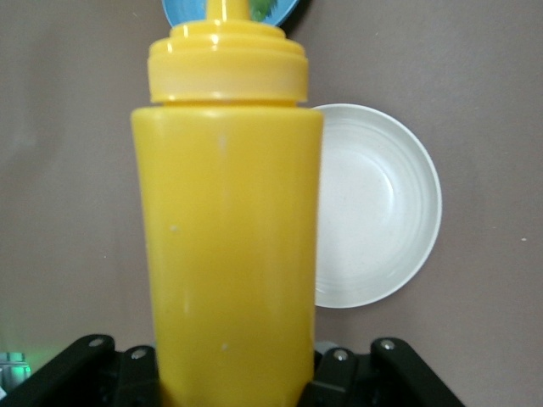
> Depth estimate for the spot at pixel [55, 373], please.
8.5 cm
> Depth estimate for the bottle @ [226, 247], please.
7.3 cm
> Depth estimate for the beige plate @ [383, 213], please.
32.1 cm
